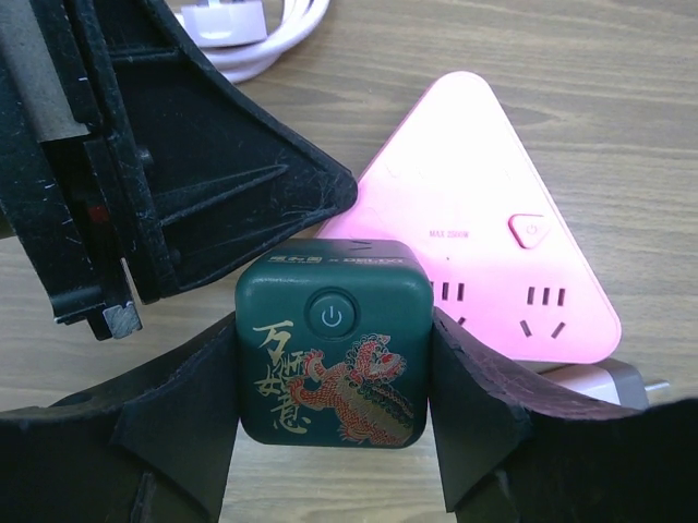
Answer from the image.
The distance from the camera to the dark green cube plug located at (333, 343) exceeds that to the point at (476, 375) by 3.1 centimetres.
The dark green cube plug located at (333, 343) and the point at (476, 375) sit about 4.4 centimetres from each other.
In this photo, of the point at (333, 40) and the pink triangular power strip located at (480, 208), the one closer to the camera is the pink triangular power strip located at (480, 208).
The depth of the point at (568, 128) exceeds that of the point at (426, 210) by 3.6 centimetres.
